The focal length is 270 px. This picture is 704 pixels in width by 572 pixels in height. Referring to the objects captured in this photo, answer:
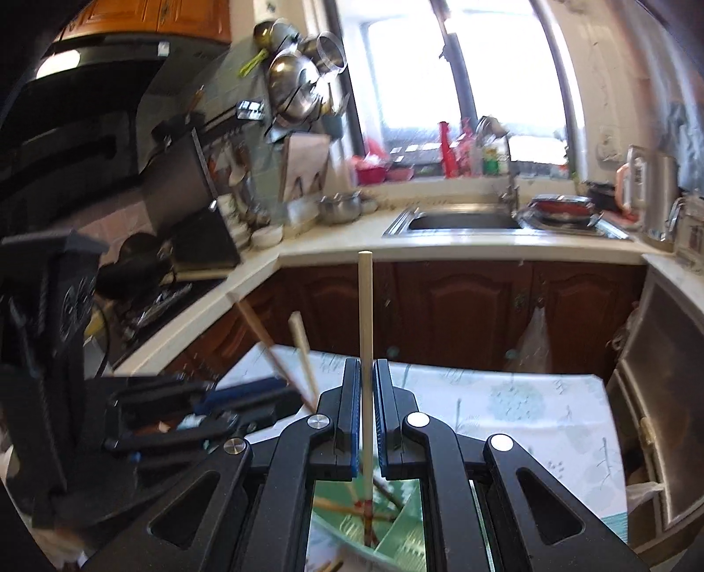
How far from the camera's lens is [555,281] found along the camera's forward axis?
0.554 metres

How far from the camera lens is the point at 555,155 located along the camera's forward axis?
83.5 centimetres

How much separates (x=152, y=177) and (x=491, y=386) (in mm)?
1135

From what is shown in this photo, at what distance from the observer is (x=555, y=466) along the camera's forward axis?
237 millimetres

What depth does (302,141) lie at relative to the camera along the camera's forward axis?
2.592 feet

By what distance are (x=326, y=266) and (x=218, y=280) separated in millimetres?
337

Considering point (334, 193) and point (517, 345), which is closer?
point (517, 345)

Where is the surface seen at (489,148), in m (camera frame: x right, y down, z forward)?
(0.536, -0.646, 0.903)

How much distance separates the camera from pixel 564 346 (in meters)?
0.623

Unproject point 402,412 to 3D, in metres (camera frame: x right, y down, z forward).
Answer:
(0.014, 0.037, 0.086)

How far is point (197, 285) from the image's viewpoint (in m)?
0.736

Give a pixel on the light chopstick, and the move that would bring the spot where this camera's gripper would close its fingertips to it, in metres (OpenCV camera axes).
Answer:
(365, 317), offset (0.001, -0.030, -0.008)

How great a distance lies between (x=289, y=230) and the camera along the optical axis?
92.6 centimetres

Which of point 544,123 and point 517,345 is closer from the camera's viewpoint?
point 517,345

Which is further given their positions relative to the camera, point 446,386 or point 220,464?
point 446,386

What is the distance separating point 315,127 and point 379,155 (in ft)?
1.285

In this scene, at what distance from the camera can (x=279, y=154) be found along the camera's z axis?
31.13 inches

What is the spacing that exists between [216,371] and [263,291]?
0.874ft
